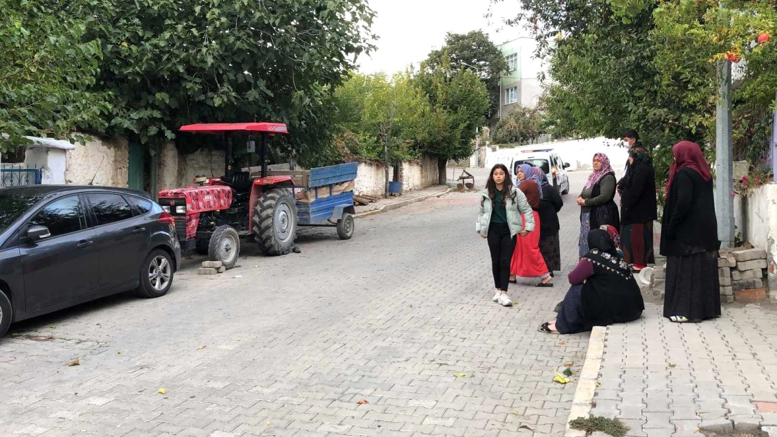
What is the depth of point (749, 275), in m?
7.926
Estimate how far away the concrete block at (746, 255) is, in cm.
791.8
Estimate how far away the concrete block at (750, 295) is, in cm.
793.4
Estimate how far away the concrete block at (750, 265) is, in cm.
791.8
